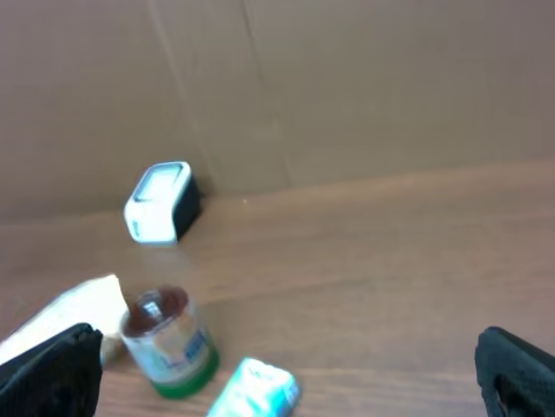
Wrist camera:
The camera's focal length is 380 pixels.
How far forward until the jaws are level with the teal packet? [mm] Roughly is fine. 141 millimeters
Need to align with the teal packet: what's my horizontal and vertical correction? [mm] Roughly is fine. Left: 31 millimeters, down: 192 millimeters
